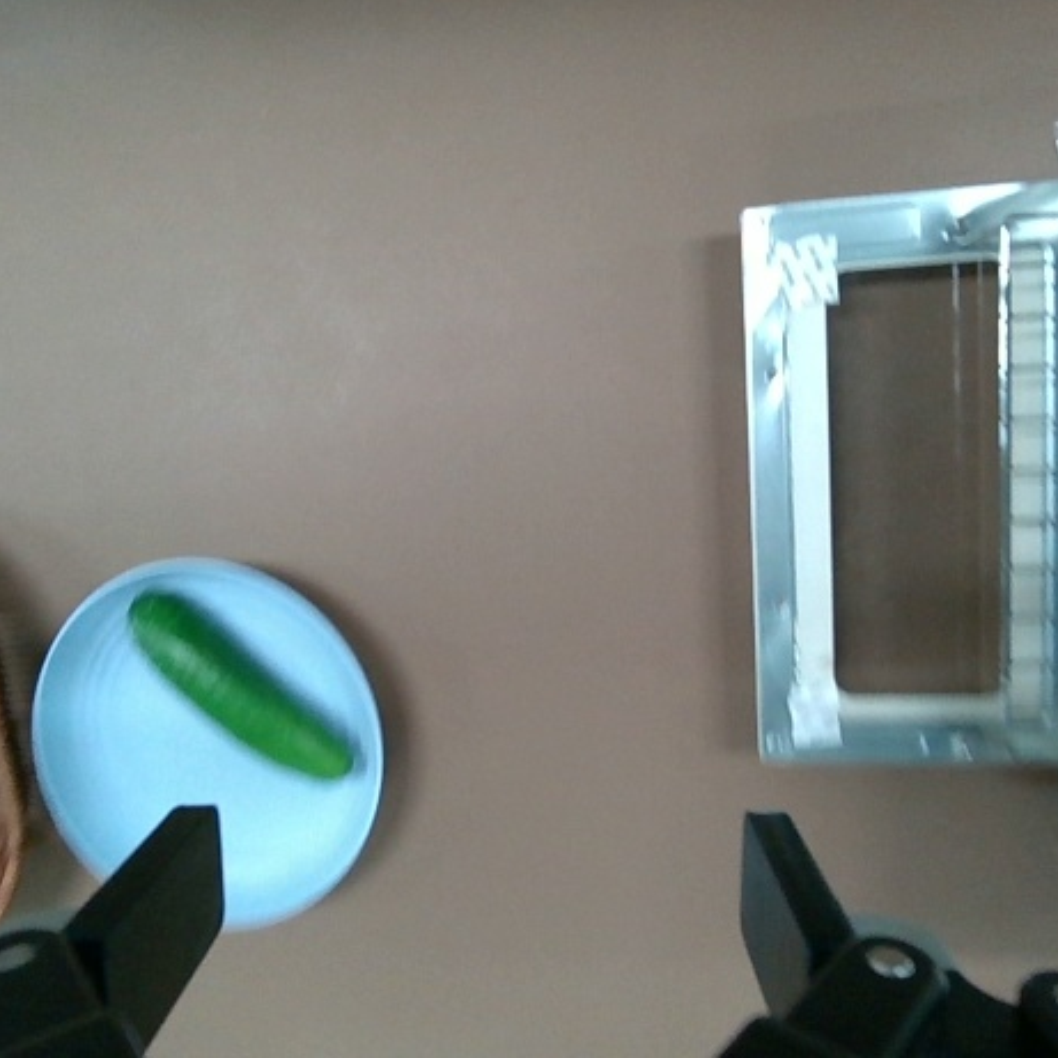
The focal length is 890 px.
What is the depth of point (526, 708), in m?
0.529
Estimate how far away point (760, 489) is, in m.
0.475
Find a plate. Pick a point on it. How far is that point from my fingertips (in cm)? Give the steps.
Where the fingertips would meet: at (498, 812), depth ≈ 15.5 cm
Plate: at (127, 749), depth ≈ 55.9 cm
Ahead = object depth − fingertip depth = 55.9 − 15.5 = 40.4 cm
Right of the fingertips ≈ -26.2 cm
Down from the fingertips ≈ 10.0 cm
Straight-line distance = √(ahead² + right² + down²) = √(40.4² + (-26.2)² + 10.0²) = 49.2 cm
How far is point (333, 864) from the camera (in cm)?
53.6
